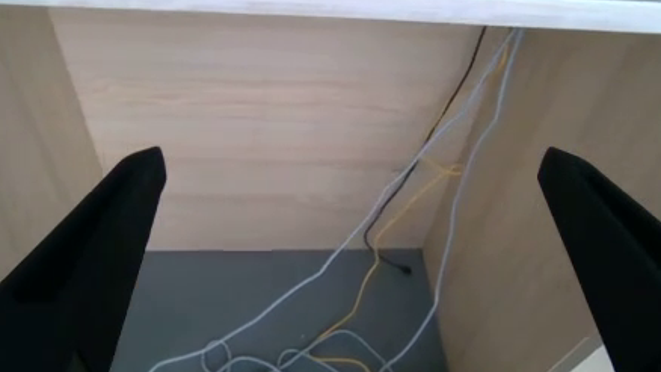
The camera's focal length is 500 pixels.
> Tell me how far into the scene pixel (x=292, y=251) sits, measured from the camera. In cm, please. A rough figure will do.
125cm
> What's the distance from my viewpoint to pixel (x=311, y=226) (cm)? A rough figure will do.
119cm
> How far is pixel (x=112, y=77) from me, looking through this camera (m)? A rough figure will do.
0.85m
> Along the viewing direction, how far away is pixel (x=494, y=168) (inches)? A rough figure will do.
36in
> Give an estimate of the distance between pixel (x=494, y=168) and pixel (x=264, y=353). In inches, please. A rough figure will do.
24in
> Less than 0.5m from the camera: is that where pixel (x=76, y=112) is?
Nope
